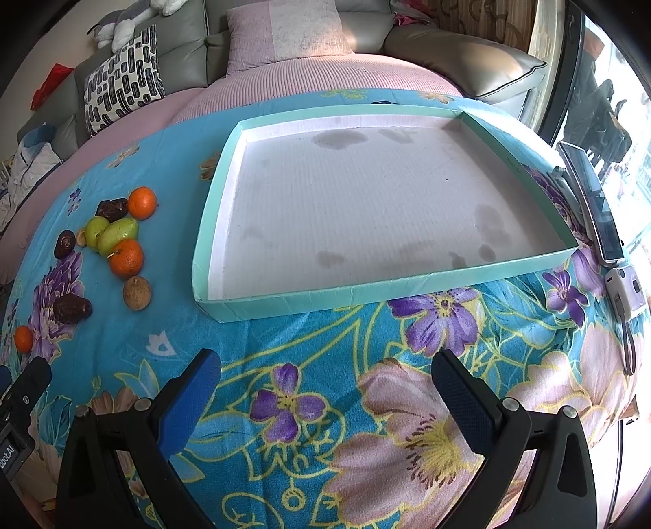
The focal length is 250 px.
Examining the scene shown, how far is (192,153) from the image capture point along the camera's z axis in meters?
0.272

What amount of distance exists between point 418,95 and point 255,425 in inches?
19.81

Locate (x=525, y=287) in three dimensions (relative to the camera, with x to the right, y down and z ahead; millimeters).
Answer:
(153, 6, 144)

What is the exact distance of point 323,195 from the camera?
196mm

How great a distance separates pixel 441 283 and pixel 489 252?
0.069 m

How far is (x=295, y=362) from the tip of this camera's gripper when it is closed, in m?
0.020

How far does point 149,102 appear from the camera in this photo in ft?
1.800

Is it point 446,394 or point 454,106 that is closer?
point 446,394

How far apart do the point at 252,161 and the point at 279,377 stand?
0.211 m

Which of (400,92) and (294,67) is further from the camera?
(294,67)

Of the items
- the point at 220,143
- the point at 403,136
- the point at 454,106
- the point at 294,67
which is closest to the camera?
the point at 403,136

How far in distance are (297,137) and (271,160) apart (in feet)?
0.169

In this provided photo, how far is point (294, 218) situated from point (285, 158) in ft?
0.295

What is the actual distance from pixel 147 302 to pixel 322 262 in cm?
13.7

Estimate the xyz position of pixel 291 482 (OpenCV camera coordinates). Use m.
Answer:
(-0.017, 0.104, 0.096)

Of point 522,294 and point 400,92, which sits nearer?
point 522,294

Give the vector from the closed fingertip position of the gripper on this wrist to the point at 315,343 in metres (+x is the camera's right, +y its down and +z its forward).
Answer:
(-0.006, 0.000, 0.010)

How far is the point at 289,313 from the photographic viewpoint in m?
0.146

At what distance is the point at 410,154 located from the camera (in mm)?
222

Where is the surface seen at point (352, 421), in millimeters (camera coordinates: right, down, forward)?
(15, 73, 113)

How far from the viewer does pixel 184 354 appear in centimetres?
13.7

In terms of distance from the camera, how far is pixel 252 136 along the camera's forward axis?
0.250m

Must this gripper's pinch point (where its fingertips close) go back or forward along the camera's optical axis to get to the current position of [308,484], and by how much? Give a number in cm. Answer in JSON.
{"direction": "back", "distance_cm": 3.4}

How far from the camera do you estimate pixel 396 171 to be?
0.208 m

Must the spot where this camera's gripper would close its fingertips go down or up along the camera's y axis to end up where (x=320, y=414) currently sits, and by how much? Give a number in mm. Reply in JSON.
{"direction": "down", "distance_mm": 34}

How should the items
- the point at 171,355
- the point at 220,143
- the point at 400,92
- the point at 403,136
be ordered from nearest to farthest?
the point at 171,355 < the point at 403,136 < the point at 220,143 < the point at 400,92

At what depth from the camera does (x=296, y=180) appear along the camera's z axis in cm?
20.9
